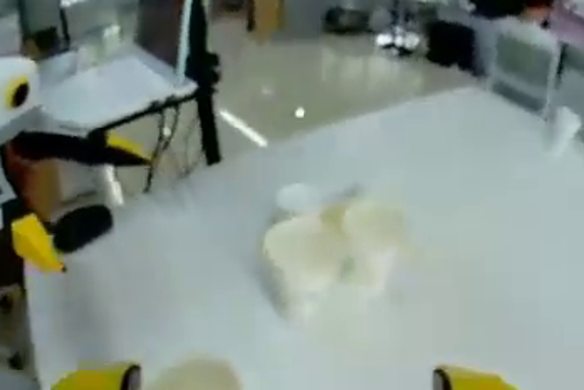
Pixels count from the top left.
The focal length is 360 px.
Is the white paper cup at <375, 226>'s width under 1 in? No.
